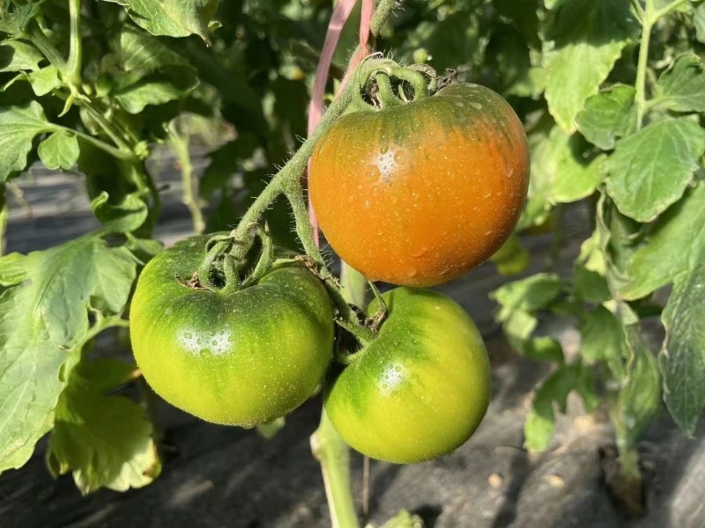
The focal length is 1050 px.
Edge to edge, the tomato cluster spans 14.2 cm.
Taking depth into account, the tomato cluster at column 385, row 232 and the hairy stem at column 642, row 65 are 21.9 cm apart.
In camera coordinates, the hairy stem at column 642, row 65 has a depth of 49.3 cm.
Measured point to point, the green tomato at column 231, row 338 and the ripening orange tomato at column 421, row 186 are 8.2 cm apart.
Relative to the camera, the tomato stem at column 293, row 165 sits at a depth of 35.7 cm.
